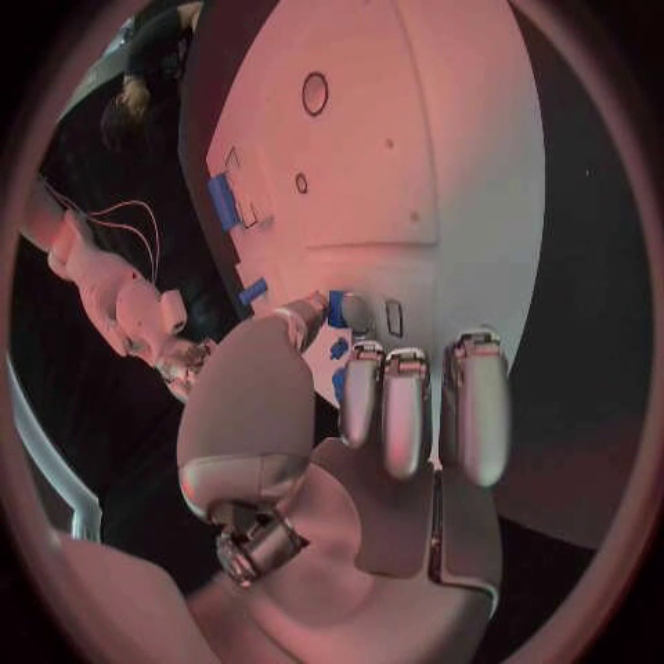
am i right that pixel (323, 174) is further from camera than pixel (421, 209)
yep
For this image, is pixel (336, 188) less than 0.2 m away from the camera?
yep
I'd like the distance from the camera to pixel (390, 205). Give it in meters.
~0.092 m
